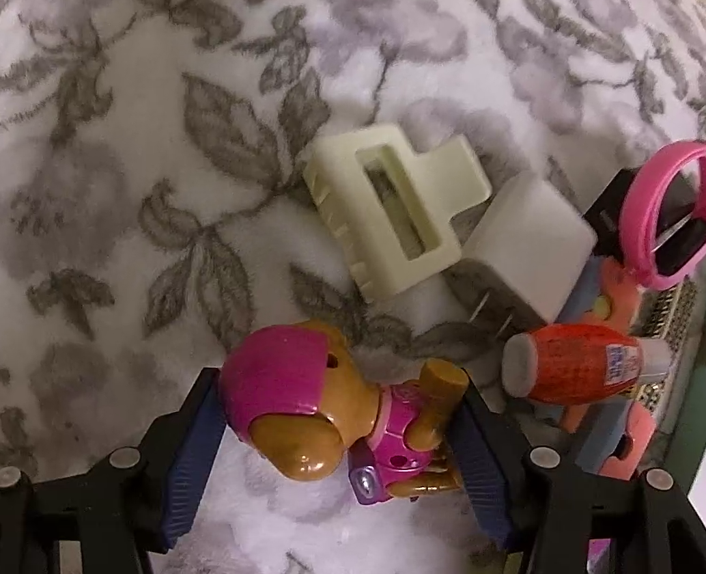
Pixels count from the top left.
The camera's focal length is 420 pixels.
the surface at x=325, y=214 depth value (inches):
5.4
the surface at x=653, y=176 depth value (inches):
4.9
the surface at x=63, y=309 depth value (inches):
4.9
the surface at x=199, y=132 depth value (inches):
5.5
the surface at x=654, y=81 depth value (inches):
7.7
